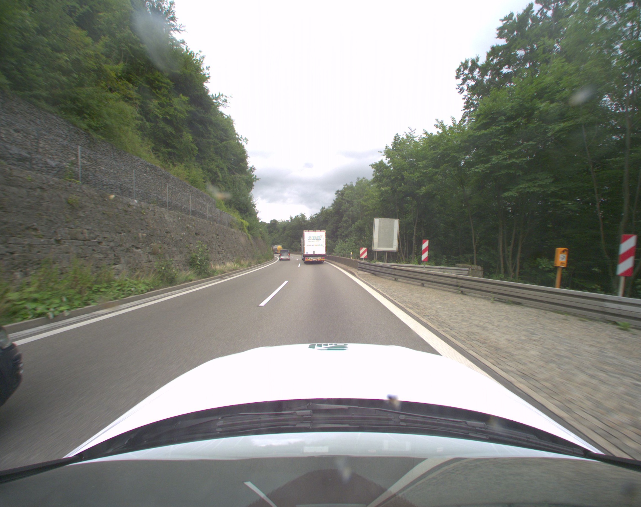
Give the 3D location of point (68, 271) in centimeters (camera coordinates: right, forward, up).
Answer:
(-746, 697, -56)

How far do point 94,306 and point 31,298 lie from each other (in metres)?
1.18

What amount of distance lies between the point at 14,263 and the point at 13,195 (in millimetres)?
1878

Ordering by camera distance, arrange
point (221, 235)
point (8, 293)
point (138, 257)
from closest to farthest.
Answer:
point (8, 293), point (138, 257), point (221, 235)

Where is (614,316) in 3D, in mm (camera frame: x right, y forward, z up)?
(7109, 5879, -1567)

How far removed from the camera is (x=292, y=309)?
6463 mm

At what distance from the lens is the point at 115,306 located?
710 cm

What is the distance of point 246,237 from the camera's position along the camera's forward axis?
2876cm

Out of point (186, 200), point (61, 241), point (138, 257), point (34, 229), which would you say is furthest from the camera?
point (186, 200)

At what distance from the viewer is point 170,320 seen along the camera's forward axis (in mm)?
5548

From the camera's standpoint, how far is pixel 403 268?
12.5 meters

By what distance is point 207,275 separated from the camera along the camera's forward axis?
14.2 metres

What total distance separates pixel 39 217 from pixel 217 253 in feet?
37.6

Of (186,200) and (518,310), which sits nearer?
(518,310)

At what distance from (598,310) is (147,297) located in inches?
532

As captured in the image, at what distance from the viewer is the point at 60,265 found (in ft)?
21.0

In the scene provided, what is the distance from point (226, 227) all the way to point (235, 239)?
1559 millimetres

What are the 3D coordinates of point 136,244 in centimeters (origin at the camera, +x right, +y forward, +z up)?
(-781, 993, 31)

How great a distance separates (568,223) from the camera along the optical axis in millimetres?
16715

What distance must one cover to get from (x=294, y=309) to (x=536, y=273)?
1675 centimetres

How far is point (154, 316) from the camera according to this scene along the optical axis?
6037mm

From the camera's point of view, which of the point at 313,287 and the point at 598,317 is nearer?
the point at 598,317

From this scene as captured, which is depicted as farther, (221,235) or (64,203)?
(221,235)
